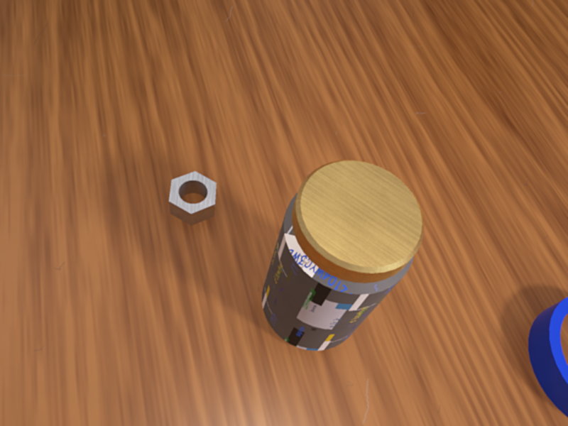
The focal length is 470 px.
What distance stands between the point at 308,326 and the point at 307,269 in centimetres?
5.8

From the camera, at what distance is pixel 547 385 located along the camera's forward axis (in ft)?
1.020

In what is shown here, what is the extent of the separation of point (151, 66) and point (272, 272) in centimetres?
25.1

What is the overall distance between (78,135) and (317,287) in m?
0.247

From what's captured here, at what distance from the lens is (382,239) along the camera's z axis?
0.701 feet

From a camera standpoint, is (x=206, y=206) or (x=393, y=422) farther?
(x=206, y=206)

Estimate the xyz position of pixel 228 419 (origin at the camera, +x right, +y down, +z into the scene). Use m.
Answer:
(-0.033, 0.122, 0.276)

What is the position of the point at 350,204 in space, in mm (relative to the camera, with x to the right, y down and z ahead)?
(31, -4, 221)

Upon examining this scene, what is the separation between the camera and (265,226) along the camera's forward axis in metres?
0.350

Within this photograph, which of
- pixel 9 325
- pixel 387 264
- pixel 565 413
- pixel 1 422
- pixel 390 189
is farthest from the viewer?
pixel 565 413

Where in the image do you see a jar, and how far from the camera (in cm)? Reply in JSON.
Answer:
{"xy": [339, 252], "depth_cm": 20.7}

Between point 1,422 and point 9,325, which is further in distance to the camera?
point 9,325

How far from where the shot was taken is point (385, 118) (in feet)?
1.409

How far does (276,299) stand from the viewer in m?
0.272

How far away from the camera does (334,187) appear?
0.225 metres

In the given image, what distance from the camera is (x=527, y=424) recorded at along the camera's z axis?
30.2 centimetres

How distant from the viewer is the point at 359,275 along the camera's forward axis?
20.8cm

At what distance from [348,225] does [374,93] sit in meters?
0.266
